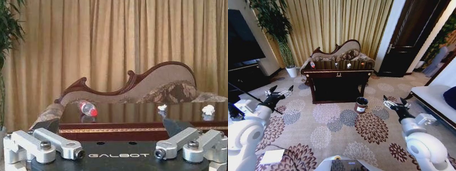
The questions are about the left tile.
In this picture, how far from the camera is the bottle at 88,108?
1.14 meters
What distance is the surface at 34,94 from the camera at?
3.06 meters
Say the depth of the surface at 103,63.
3.13 meters
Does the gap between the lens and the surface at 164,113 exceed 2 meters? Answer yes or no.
No
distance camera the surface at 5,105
2.99 meters
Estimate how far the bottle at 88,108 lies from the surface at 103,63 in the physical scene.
2.03 meters
